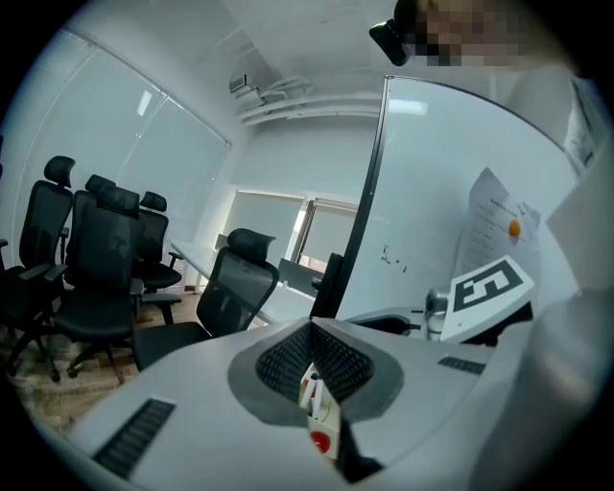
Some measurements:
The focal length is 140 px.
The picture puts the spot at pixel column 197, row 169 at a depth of 146.1 cm.
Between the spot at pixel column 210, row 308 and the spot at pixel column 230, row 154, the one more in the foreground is the spot at pixel column 210, row 308.
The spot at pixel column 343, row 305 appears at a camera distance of 21.4 cm.
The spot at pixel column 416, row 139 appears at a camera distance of 20.1 cm.
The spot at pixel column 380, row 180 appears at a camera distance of 21.9 cm.
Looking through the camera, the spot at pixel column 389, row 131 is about 22.4 cm away.
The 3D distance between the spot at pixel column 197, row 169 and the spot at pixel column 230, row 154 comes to 56.0 cm.
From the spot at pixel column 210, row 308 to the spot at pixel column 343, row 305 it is 89.6 cm.
